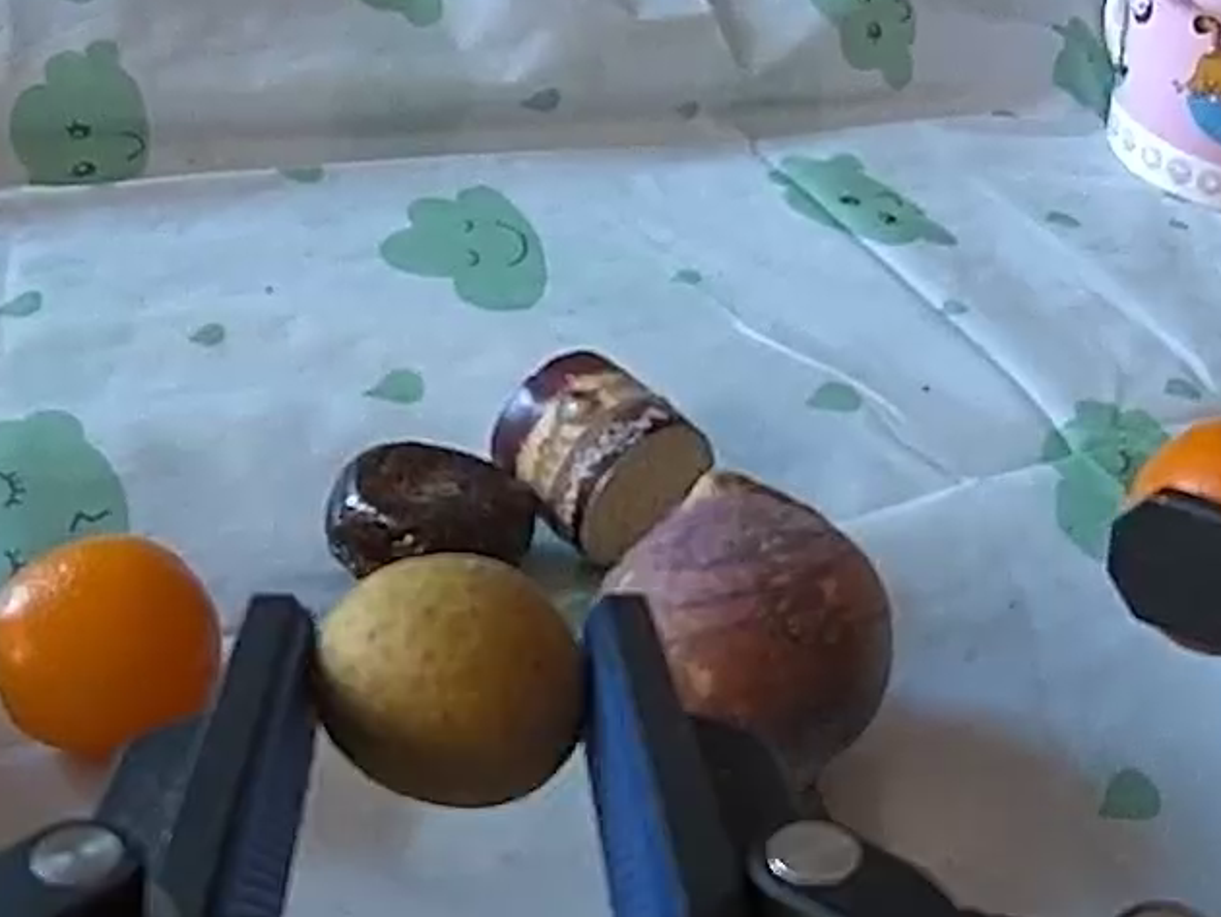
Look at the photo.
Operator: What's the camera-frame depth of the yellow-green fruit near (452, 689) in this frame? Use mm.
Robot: The yellow-green fruit near (452, 689) sits about 106 millimetres away.
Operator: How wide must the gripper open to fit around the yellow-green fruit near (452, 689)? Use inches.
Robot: Close to 1.0 inches.
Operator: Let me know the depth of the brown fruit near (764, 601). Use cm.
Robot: Its depth is about 15.8 centimetres.
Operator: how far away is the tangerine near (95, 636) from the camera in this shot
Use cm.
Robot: It's about 17.4 centimetres away.
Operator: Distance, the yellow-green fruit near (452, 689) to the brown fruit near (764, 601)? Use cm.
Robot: Estimated: 6.8 centimetres.
